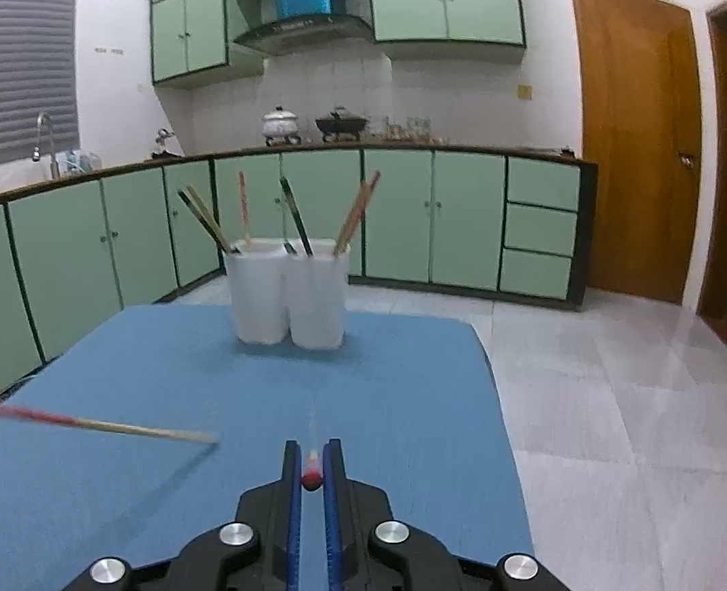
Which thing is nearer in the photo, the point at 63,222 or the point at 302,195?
the point at 63,222

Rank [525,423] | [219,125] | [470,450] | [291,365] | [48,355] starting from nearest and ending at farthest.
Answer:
[470,450] < [291,365] < [525,423] < [48,355] < [219,125]

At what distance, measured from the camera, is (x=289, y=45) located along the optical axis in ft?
7.61

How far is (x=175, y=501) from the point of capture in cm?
26.9

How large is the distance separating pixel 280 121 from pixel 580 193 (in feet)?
5.69

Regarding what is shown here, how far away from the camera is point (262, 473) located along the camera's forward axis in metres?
0.31

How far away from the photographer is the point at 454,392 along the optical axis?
0.43m

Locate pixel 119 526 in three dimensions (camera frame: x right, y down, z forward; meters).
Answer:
(-0.179, 0.169, 0.235)

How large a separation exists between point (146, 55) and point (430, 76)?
1.91 meters

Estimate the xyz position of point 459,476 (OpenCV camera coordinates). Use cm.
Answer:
(8.2, 14.5, 31.2)

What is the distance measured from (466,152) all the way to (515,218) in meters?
0.40

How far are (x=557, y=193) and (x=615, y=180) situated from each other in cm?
75.0

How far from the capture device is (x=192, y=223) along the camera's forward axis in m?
2.25

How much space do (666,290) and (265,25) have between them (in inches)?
118.42

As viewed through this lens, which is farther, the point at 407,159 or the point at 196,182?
the point at 196,182

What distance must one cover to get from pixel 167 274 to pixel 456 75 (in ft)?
6.82

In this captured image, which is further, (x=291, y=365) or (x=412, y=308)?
(x=412, y=308)

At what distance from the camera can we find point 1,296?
1122 millimetres

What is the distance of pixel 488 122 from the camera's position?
2342 mm

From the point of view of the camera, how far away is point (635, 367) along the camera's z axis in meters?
1.49

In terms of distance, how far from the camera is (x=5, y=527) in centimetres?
20.2

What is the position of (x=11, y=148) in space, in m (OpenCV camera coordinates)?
(-1.737, -0.836, 1.467)

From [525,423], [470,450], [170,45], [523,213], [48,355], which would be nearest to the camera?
[470,450]
